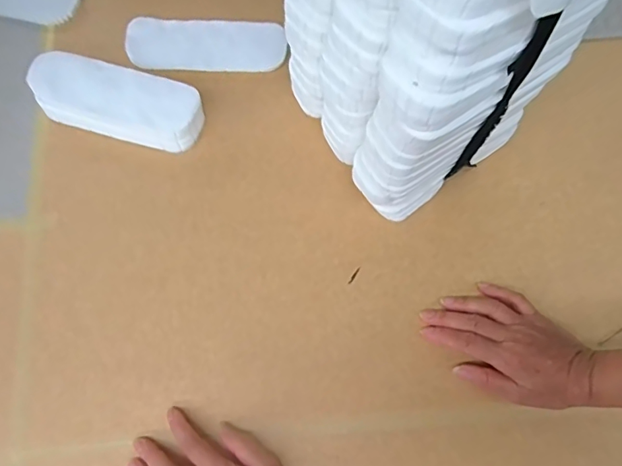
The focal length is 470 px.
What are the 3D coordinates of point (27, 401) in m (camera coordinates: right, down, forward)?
(-0.284, 0.171, 0.460)

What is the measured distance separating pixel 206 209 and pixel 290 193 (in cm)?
9.5

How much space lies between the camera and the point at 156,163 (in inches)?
21.83

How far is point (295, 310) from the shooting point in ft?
1.596

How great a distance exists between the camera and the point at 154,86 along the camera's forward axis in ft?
1.759

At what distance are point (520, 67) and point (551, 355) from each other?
25.1 cm

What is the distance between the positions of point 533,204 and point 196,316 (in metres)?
0.384

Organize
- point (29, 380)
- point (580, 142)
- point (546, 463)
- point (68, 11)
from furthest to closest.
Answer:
point (68, 11) > point (580, 142) > point (29, 380) > point (546, 463)

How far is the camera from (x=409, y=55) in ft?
1.118

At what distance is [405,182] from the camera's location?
0.452 m

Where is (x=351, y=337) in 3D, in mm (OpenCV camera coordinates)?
(43, 109, 476)

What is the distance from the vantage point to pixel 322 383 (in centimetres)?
45.9

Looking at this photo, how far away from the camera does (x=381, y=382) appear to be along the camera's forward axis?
1.505 ft

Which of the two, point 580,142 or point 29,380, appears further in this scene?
point 580,142

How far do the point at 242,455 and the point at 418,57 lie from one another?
360 millimetres

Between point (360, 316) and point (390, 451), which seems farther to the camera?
point (360, 316)

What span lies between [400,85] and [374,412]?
29.8cm

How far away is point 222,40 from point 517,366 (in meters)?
0.495

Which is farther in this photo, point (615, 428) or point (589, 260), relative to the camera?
point (589, 260)

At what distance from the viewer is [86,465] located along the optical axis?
43.2 cm

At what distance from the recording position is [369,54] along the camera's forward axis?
1.286ft

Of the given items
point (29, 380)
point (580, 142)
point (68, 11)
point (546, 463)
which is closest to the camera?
point (546, 463)

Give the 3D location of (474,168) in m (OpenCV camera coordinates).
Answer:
(0.184, -0.069, 0.535)
